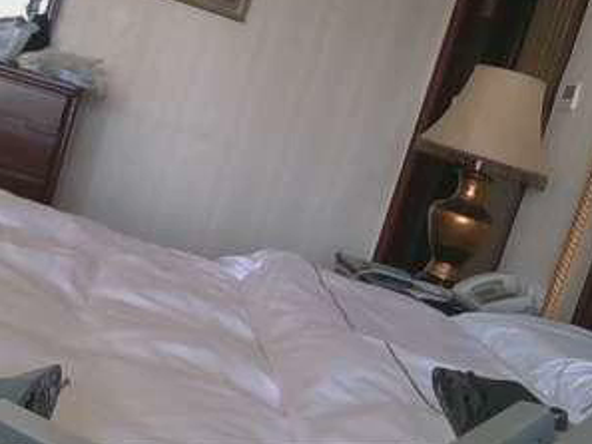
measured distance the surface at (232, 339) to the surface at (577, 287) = 1.53 meters.
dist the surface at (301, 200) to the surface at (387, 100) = 0.65 meters.
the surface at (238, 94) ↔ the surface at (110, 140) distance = 0.65 meters.
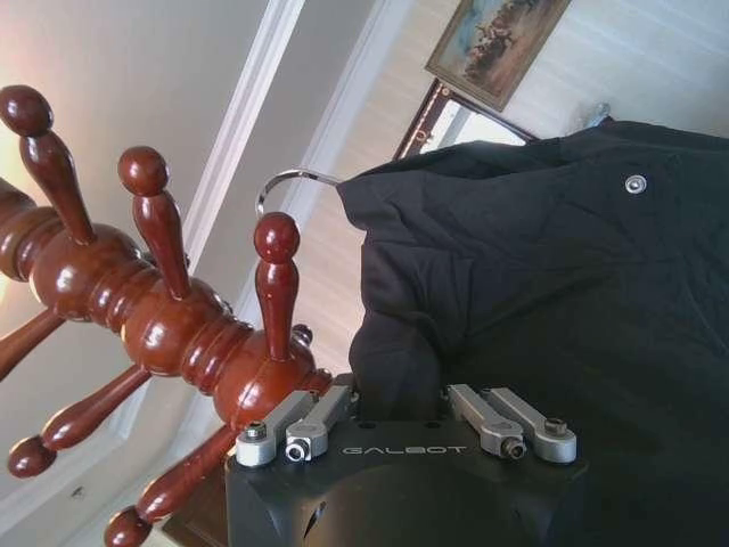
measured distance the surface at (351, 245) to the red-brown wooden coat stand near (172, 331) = 3.23 meters.
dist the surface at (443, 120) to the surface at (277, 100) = 1.19 meters.
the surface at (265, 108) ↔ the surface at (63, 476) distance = 2.51 meters.
